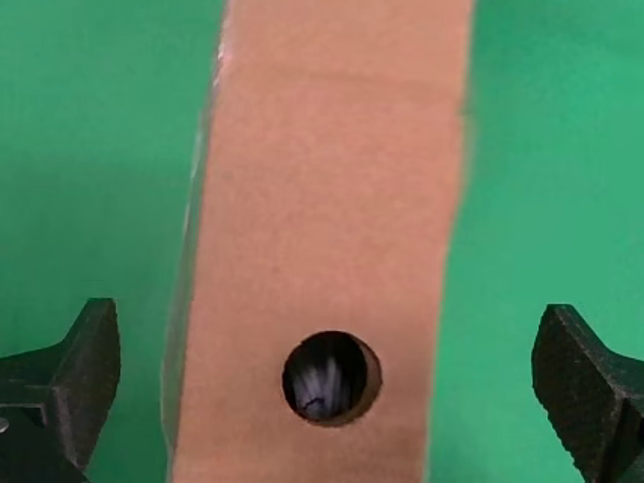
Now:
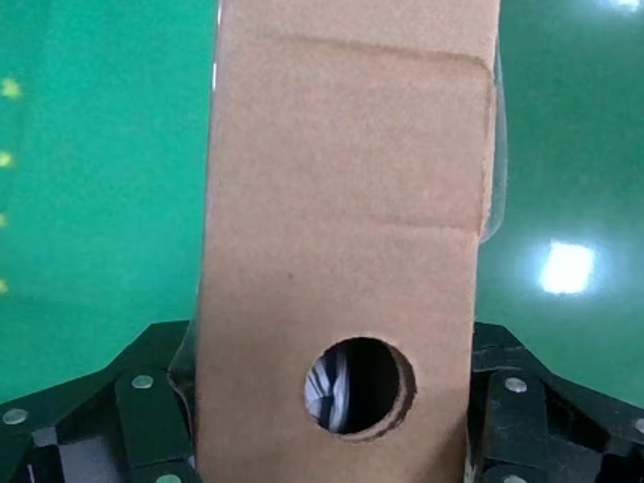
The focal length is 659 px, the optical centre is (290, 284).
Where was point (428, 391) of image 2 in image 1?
moved
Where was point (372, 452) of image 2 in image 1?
moved
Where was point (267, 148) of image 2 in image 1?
moved
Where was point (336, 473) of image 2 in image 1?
moved
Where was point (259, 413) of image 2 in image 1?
moved
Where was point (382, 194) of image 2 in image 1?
moved
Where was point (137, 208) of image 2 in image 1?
[499, 359]
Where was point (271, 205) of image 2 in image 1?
moved
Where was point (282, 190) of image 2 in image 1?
moved
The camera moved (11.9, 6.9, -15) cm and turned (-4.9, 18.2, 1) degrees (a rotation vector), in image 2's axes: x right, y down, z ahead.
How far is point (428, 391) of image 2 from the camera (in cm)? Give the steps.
In image 1: it moved, so can't triangulate
Depth by eye ~ 11.8 cm
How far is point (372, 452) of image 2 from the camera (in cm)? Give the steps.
In image 1: it moved, so can't triangulate
Depth by eye ~ 11.8 cm
